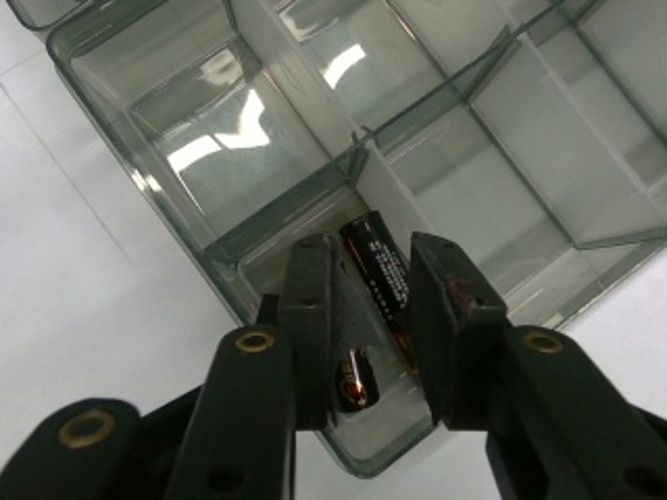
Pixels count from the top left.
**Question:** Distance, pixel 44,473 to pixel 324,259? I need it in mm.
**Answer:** 67 mm

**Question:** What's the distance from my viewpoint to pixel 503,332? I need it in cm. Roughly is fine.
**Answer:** 8 cm

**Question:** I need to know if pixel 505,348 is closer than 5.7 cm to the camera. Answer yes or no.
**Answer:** no

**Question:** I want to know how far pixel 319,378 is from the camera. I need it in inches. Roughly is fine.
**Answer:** 3 in

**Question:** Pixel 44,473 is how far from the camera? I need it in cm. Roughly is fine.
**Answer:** 5 cm

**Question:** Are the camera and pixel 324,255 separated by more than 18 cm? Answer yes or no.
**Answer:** no

